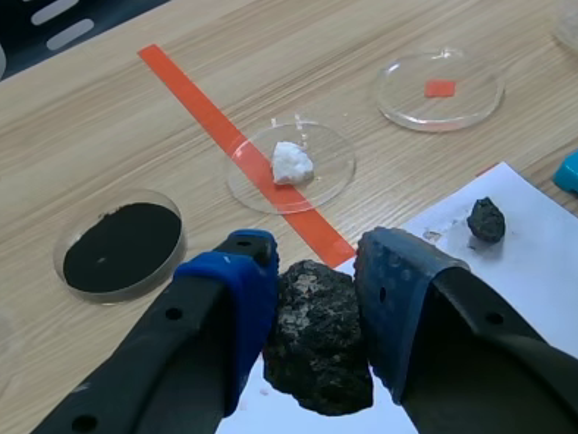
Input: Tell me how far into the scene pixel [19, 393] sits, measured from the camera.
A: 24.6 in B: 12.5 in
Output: B: 12.5 in
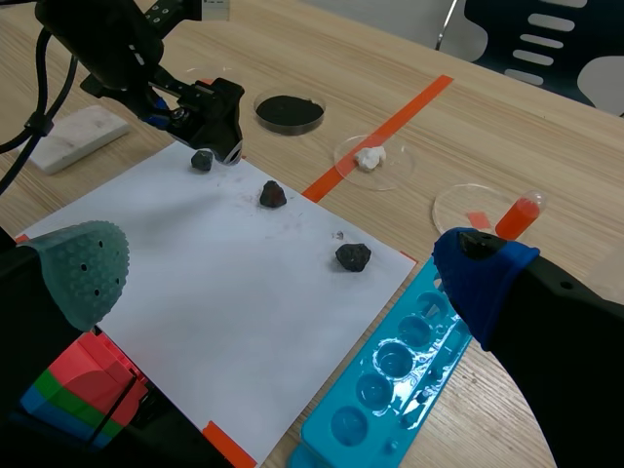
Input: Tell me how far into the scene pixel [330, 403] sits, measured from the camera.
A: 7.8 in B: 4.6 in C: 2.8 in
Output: A: 7.8 in
